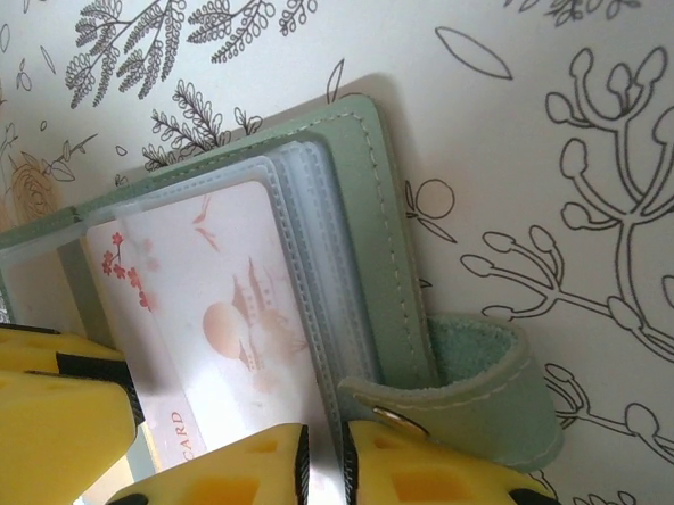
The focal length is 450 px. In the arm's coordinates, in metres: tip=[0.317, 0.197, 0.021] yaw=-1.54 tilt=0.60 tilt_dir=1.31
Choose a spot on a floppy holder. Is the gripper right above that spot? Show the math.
Floppy holder: at (379, 228)
Going straight down, the gripper lands at: (325, 441)
Offset right in the image ≈ 0.010 m
Offset up in the image ≈ 0.046 m
Image right, in the arm's axes = (cos(yaw), sin(yaw)) = (cos(-1.54), sin(-1.54)) = (0.031, -1.000)
Image up, in the arm's axes = (-sin(yaw), cos(yaw)) = (1.000, 0.031)
Move = offset right × image right + offset up × image up = 0.010 × (0.031, -1.000) + 0.046 × (1.000, 0.031) = (0.046, -0.009) m
Goal = tip + move = (0.317, 0.197) + (0.046, -0.009) = (0.363, 0.188) m
Distance to move = √(0.046² + (-0.009)²) = 0.047 m
Lined up (within 0.02 m)? 0.047 ≥ 0.02, so no
